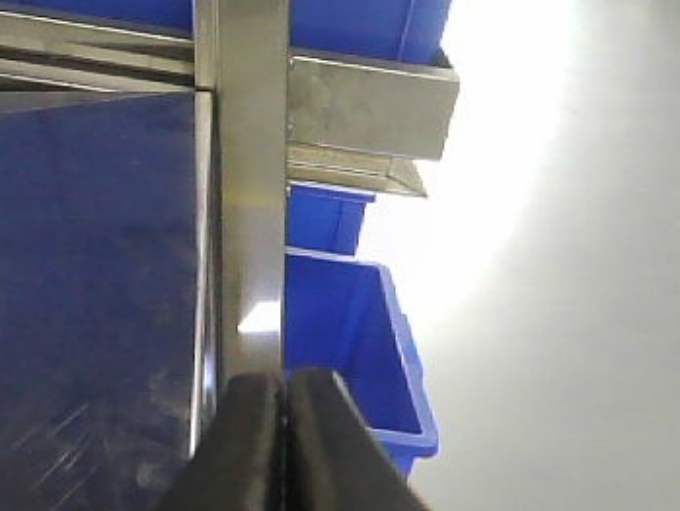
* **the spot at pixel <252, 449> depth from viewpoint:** 10cm.
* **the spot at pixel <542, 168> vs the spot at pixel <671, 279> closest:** The spot at pixel <671, 279>.
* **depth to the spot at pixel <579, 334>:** 182cm.
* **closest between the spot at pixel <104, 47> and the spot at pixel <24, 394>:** The spot at pixel <24, 394>.
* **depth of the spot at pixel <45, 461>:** 33cm.
